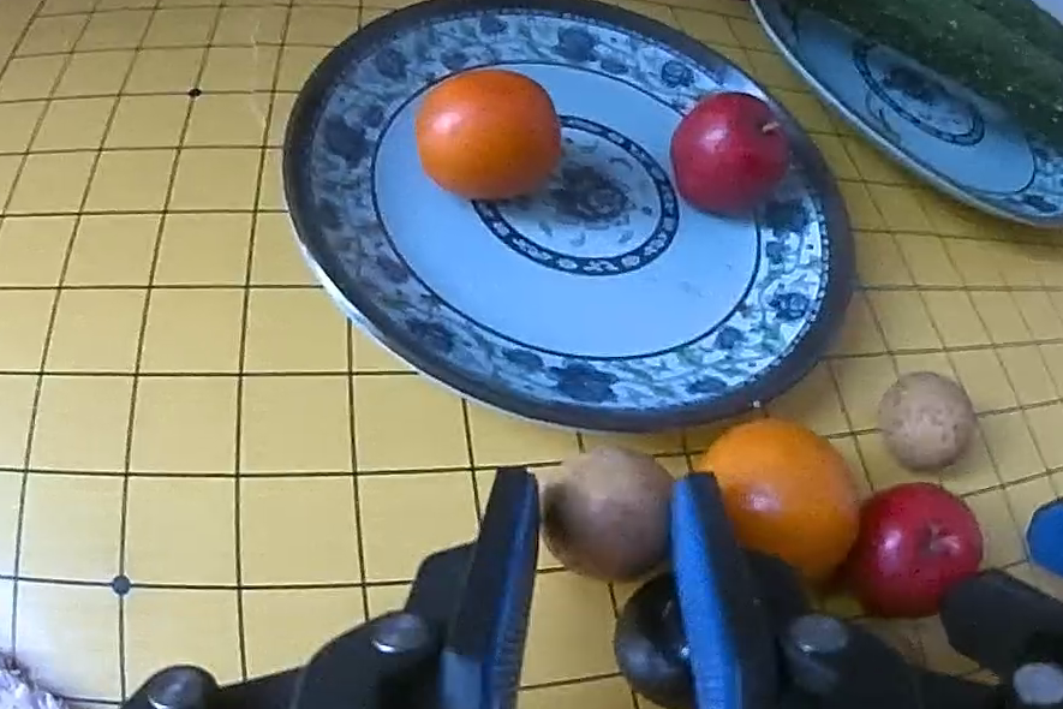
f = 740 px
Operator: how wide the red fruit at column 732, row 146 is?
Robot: 3.4 cm
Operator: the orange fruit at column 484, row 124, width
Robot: 3.3 cm
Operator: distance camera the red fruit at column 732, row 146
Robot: 18.0 cm
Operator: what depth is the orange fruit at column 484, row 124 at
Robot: 15.9 cm
